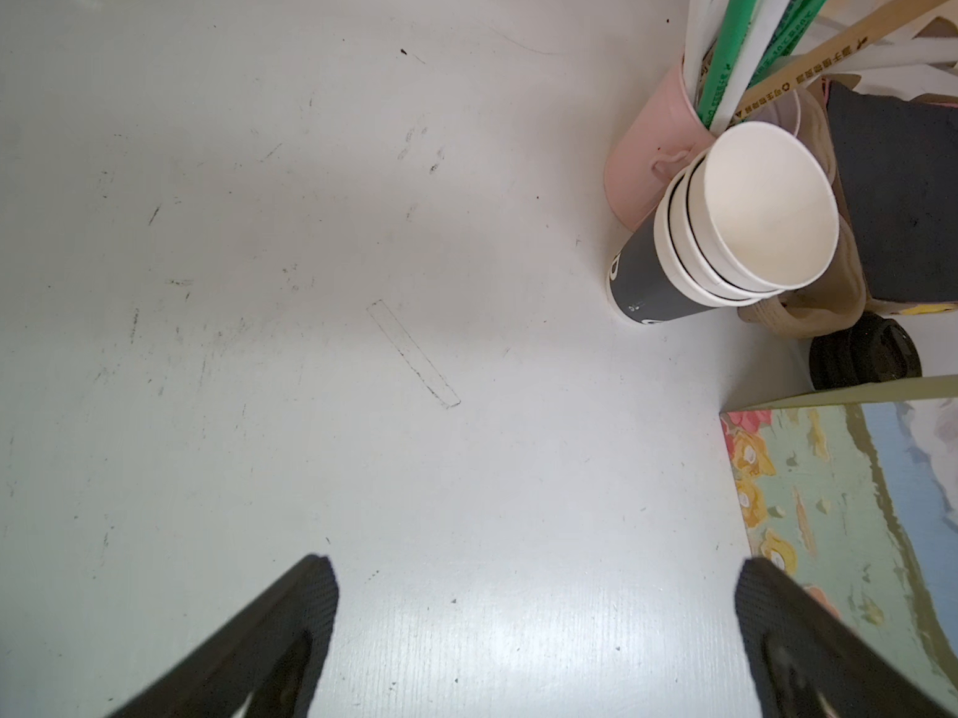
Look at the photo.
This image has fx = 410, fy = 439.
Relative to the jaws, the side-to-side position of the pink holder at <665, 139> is 0.087 m to the right.
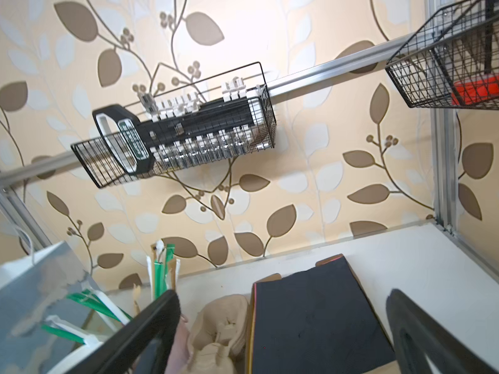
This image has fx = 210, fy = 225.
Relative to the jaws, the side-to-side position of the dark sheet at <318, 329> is 0.062 m to the right.
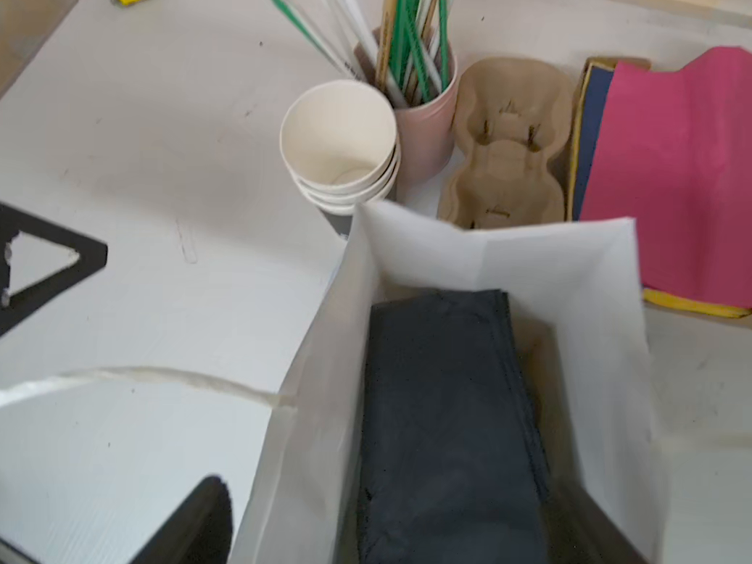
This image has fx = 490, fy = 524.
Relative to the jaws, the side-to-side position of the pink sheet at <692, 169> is 0.265 m to the right.
